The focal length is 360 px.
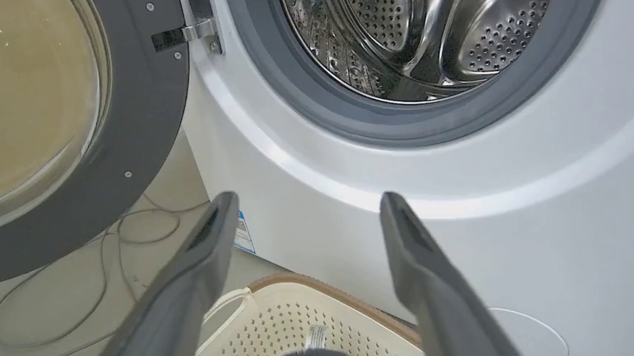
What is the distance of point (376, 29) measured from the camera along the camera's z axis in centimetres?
70.5

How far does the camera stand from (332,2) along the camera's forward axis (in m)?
0.694

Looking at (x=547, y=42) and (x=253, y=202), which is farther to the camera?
(x=253, y=202)

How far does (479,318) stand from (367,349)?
0.406 m

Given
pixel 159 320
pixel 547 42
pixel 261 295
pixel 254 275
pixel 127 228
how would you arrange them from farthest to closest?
pixel 127 228 → pixel 254 275 → pixel 261 295 → pixel 547 42 → pixel 159 320

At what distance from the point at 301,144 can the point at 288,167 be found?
3.7 centimetres

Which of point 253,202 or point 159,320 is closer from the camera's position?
point 159,320

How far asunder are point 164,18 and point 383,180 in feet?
0.992

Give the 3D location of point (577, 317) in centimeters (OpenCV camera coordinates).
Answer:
(26.7, 14.3, 36.4)

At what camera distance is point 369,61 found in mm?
724

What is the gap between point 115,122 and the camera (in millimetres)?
395

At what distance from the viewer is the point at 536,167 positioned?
0.318 meters

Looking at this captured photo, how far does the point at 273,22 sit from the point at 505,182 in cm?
30.9

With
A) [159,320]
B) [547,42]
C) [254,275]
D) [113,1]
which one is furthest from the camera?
[254,275]

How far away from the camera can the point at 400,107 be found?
384 millimetres

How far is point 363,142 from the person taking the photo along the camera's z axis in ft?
1.330

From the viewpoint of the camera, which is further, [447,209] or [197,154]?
[197,154]

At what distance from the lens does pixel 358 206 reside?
43.7 cm

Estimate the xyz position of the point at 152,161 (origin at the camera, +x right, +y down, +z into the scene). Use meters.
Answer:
(-0.208, -0.021, 0.443)

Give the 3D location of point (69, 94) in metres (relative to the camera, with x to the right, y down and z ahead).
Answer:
(-0.258, -0.087, 0.358)

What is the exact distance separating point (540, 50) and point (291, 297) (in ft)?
1.247

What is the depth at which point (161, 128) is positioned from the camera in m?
0.431

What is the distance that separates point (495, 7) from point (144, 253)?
0.811 metres
